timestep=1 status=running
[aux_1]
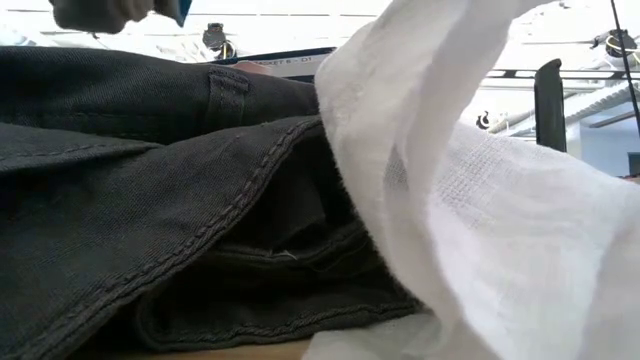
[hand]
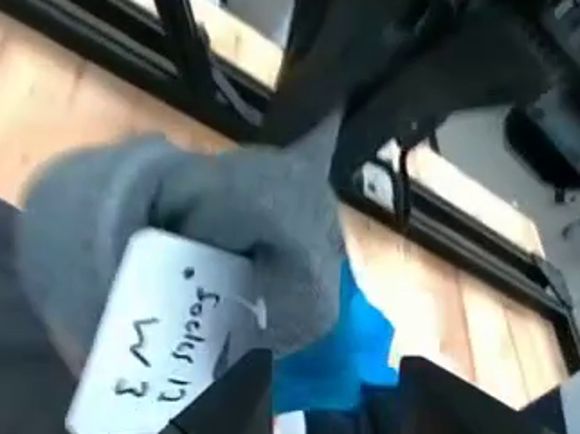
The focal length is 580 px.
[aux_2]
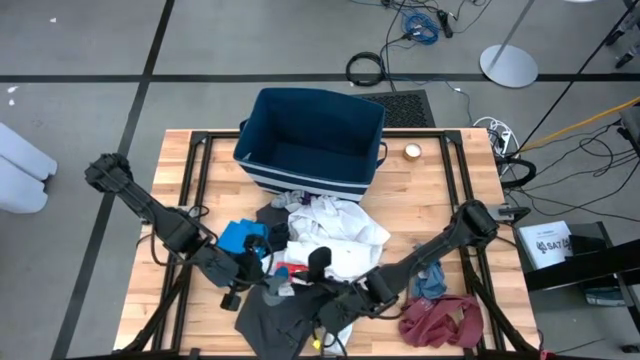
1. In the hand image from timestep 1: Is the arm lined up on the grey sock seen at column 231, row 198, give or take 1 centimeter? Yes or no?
No
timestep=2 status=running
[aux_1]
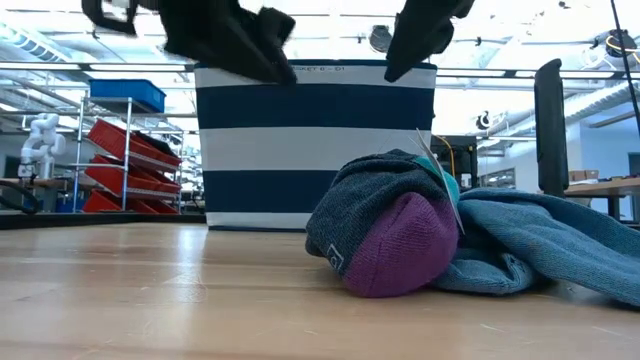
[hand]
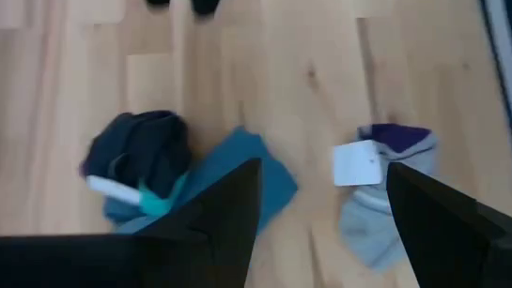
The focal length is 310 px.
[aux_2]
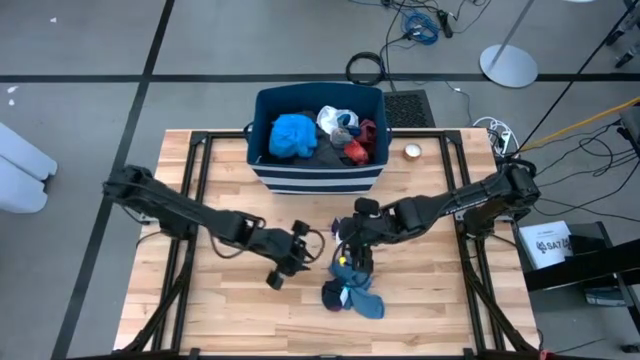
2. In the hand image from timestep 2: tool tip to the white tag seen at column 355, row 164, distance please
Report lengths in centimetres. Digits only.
15.3
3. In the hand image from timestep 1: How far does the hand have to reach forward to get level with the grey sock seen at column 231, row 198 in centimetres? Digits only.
5.1
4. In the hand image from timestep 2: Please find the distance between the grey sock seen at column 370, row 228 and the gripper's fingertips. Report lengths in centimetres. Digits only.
15.8
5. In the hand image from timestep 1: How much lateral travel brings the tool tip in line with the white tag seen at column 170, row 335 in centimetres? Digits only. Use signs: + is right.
-3.9
